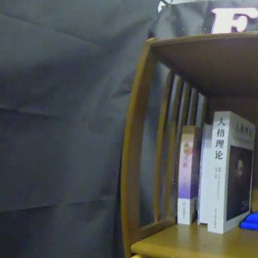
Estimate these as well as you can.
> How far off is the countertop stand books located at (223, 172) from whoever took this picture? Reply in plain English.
The countertop stand books located at (223, 172) has a depth from the camera of 42.5 centimeters.
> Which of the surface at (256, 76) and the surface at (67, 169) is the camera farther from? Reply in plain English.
Out of the surface at (256, 76) and the surface at (67, 169), the one further from the camera is the surface at (67, 169).
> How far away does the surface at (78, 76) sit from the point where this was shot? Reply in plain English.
Measured from the camera, the surface at (78, 76) is 105.2 centimeters away.
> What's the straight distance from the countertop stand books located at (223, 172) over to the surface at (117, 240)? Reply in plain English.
The actual distance between the countertop stand books located at (223, 172) and the surface at (117, 240) is close to 73.6 centimeters.
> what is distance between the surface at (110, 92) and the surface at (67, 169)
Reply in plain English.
As the crow flies, the surface at (110, 92) to the surface at (67, 169) is 41.2 centimeters.
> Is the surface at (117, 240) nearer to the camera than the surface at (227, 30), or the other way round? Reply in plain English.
Out of the surface at (227, 30) and the surface at (117, 240), closest to the camera is the surface at (117, 240).
